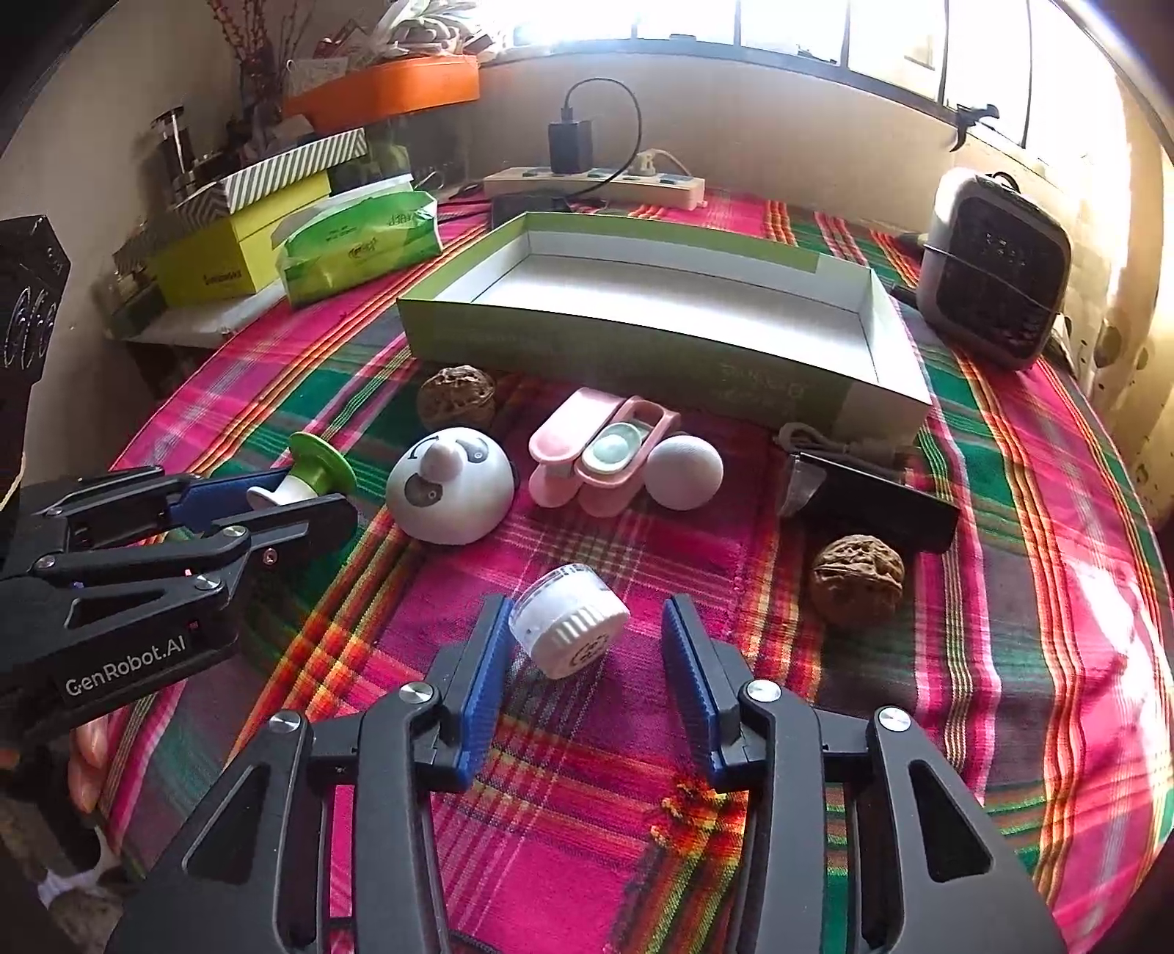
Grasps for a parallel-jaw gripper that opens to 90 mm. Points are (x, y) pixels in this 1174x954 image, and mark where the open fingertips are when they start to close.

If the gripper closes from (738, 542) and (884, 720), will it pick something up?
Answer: No

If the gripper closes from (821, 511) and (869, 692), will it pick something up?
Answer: Yes

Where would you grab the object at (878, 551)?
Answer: [[792, 541], [900, 652]]

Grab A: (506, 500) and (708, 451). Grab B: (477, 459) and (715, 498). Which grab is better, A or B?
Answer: A

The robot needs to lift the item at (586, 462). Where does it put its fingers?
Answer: [[519, 444], [751, 496]]

